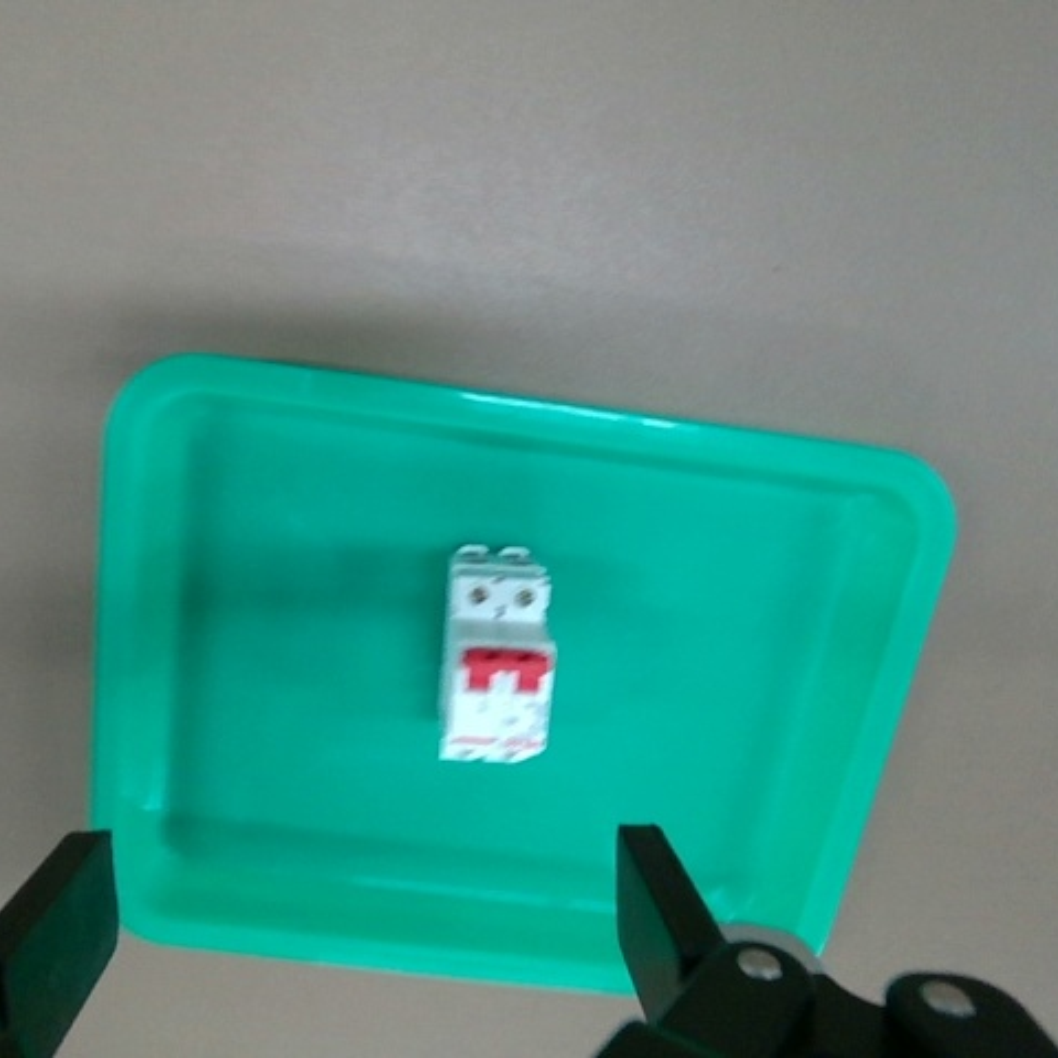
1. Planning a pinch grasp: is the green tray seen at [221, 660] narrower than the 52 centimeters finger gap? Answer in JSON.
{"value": true}
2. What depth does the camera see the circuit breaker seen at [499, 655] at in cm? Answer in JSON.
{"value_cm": 30.2}
